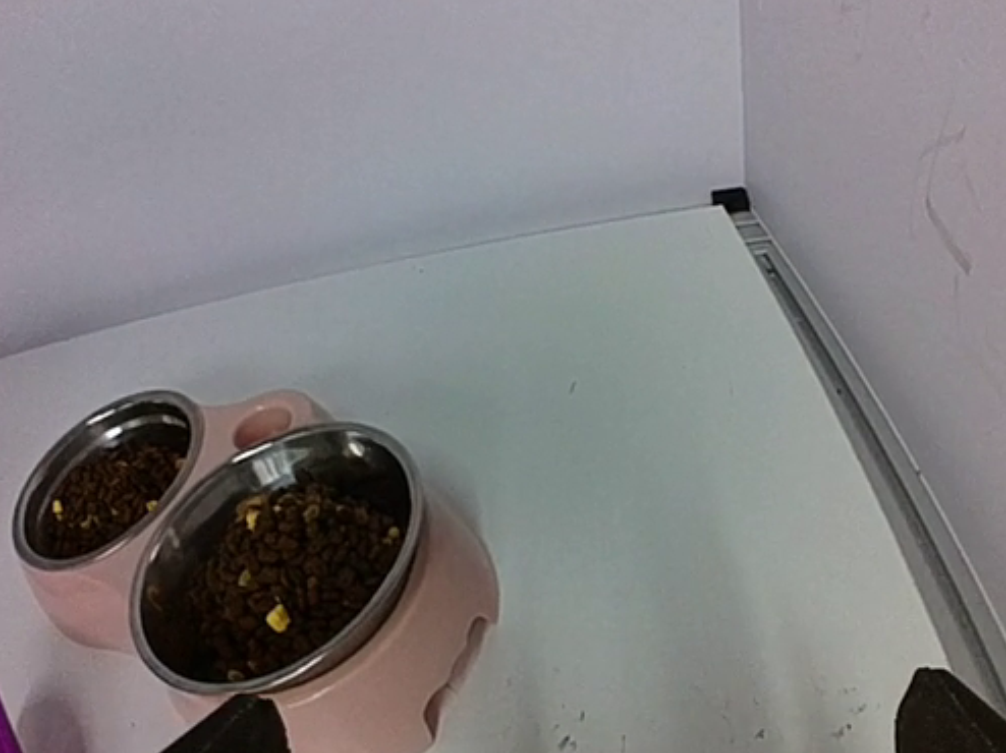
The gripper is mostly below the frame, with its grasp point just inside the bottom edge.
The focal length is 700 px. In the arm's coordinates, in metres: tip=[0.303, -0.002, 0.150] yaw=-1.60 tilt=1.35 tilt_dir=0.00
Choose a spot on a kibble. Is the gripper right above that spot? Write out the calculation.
Kibble: pixel (286, 566)
Spot straight below the gripper: below the image
Offset right in the image ≈ -0.135 m
Offset up in the image ≈ 0.121 m
Image right, in the arm's axes = (cos(yaw), sin(yaw)) = (cos(-1.60), sin(-1.60)) = (-0.029, -1.000)
Image up, in the arm's axes = (-sin(yaw), cos(yaw)) = (1.000, -0.029)
Move = offset right × image right + offset up × image up = -0.135 × (-0.029, -1.000) + 0.121 × (1.000, -0.029) = (0.125, 0.131) m
Target = tip + move = (0.303, -0.002) + (0.125, 0.131) = (0.428, 0.129) m
Distance to move = √(0.125² + 0.131²) = 0.181 m
Lined up (within 0.02 m)? 0.181 ≥ 0.02, so no
